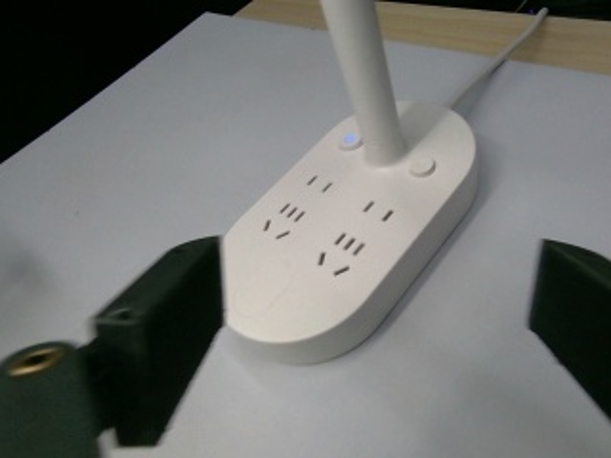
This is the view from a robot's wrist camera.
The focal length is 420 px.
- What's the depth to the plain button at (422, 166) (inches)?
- 8.7 in
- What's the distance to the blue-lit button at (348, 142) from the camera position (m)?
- 0.254 m
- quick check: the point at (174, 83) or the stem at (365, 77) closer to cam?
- the stem at (365, 77)
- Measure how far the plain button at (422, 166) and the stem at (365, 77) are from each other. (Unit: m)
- 0.059 m
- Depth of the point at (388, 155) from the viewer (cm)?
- 22.7 cm
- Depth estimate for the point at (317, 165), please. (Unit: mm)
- 254 mm
